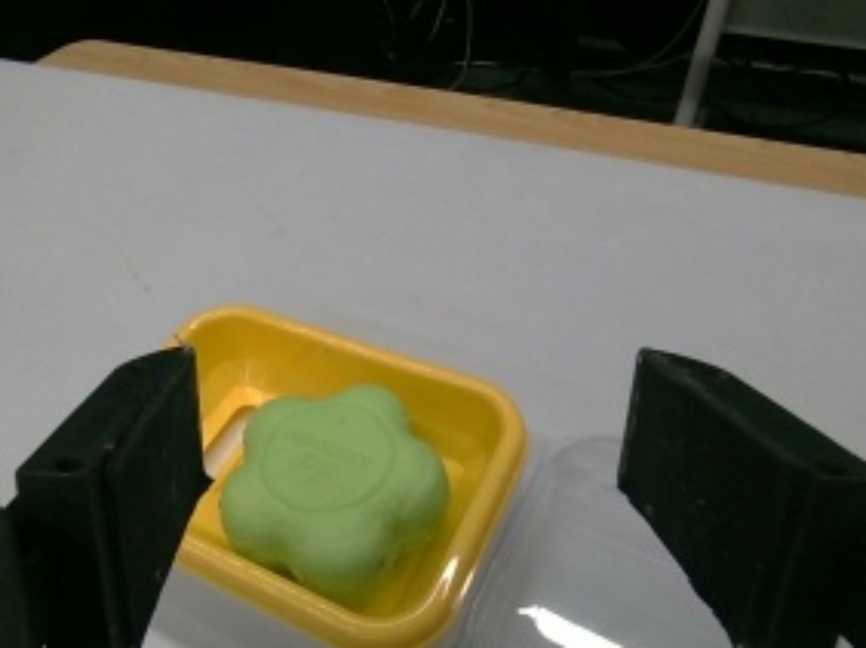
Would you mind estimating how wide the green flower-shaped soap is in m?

0.061

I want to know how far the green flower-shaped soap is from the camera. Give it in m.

0.178

